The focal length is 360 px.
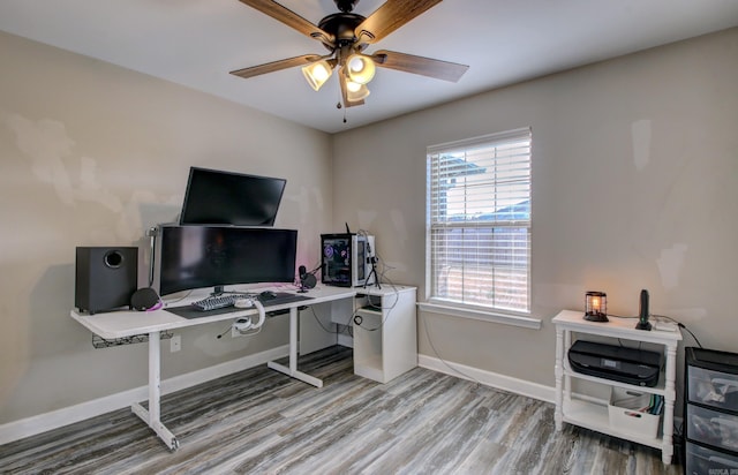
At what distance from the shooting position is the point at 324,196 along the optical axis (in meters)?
4.07

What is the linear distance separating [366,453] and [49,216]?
8.09 ft

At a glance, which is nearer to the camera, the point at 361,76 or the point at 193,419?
the point at 361,76

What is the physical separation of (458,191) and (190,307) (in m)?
2.31

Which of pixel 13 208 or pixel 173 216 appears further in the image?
pixel 173 216

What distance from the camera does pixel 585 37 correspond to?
214 centimetres

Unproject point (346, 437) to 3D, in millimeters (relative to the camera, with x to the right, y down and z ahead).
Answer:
(-140, 1244, 2230)

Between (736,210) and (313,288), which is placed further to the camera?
(313,288)

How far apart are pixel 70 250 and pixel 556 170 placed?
3403 millimetres

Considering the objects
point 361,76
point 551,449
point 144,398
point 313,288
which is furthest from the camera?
point 313,288

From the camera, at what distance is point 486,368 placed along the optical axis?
2994 mm

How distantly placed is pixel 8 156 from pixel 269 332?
2300 mm

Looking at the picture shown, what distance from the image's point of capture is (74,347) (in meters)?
2.38

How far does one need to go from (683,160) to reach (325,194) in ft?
10.1

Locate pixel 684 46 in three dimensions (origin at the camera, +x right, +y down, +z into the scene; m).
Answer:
(1.91, -1.16, 2.18)

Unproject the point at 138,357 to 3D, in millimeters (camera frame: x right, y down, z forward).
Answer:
(-1706, 894, 2660)

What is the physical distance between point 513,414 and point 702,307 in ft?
4.34

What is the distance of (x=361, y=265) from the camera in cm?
342

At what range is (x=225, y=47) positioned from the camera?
2.27 metres

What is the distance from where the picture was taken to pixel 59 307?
2.33 meters

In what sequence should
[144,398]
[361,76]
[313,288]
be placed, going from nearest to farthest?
[361,76] → [144,398] → [313,288]

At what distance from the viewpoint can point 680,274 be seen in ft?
7.18

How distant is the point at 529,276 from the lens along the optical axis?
109 inches
